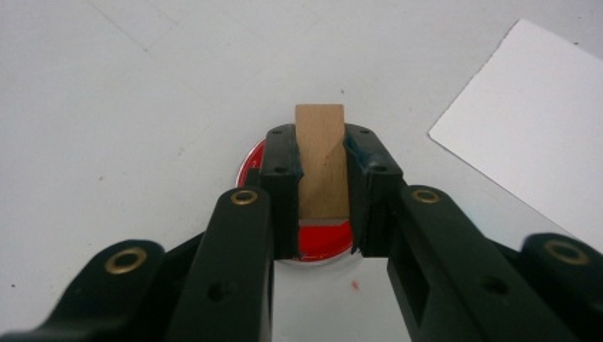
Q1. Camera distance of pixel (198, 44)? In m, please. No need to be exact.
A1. 0.22 metres

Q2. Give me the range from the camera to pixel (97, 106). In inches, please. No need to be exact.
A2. 8 inches

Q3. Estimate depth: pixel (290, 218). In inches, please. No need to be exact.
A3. 3 inches

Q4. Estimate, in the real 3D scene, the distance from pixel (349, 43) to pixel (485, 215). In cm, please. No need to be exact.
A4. 14 centimetres

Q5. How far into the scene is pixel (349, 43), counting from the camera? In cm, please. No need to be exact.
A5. 21 centimetres

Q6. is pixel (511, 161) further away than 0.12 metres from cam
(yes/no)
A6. yes

